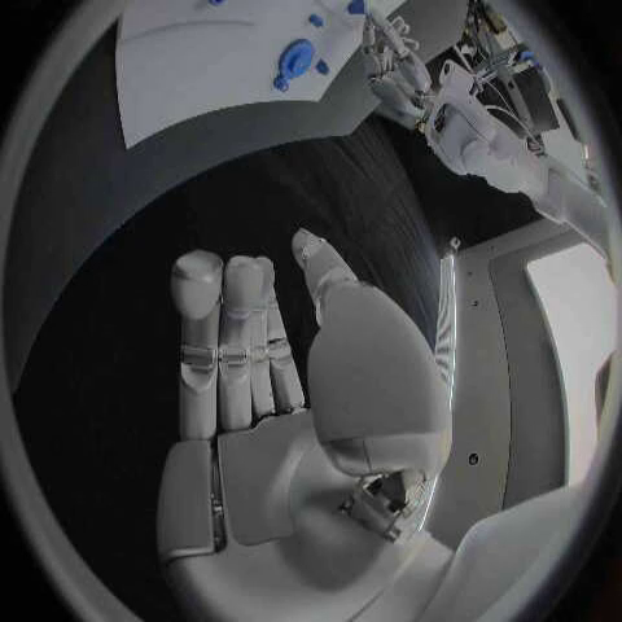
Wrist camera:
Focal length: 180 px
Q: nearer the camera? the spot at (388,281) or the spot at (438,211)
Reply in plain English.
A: The spot at (388,281) is the nearer one.
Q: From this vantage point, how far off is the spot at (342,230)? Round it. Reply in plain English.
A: Around 92 centimeters.
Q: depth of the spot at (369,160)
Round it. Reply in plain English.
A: Maybe 131 centimeters.
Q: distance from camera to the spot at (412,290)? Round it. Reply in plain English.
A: Roughly 136 centimeters.
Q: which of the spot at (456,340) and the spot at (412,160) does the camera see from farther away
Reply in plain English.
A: The spot at (412,160) is deeper.
